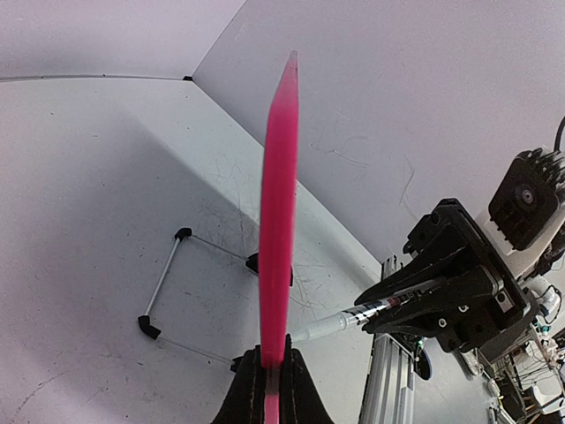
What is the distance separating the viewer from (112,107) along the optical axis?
17.78 inches

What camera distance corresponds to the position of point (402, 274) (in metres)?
0.16

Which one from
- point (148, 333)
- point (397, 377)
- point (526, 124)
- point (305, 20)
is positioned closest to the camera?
point (148, 333)

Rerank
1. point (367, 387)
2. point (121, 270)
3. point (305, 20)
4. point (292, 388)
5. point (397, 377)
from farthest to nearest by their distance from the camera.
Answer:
point (305, 20), point (397, 377), point (367, 387), point (121, 270), point (292, 388)

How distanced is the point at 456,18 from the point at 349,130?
401mm

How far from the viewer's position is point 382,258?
74.6 centimetres

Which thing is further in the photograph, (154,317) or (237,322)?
(237,322)

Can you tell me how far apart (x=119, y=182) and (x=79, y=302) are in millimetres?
180

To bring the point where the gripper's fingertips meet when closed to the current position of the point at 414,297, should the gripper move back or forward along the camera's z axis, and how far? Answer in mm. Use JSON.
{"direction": "forward", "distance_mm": 60}

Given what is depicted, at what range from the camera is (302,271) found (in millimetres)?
490

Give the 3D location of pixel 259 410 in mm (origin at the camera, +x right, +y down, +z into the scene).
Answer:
(-4, 52, 65)

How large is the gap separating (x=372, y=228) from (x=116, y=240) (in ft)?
2.00

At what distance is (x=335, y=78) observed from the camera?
2.244 feet

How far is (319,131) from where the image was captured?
731mm

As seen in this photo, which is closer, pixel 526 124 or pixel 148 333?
pixel 148 333

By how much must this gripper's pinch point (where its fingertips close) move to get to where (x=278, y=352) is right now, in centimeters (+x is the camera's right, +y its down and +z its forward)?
(0.1, -1.2, -1.8)

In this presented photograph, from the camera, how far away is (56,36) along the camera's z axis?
36.4 centimetres

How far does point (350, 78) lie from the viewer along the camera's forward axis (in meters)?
0.67

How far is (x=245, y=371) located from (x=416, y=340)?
23.40 inches

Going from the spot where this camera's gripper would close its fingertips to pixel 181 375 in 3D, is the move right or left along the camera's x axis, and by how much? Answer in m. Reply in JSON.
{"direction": "left", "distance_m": 0.088}

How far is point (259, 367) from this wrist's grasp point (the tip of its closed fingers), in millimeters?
17

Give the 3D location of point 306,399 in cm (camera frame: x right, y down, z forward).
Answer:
(0.8, 4.7, 6.3)

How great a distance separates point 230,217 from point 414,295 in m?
0.34

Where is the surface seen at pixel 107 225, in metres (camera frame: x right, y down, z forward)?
(-0.188, 0.022, 0.301)

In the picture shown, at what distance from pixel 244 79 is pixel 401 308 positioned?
75.6 centimetres

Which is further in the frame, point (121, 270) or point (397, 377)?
point (397, 377)

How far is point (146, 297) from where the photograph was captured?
0.906ft
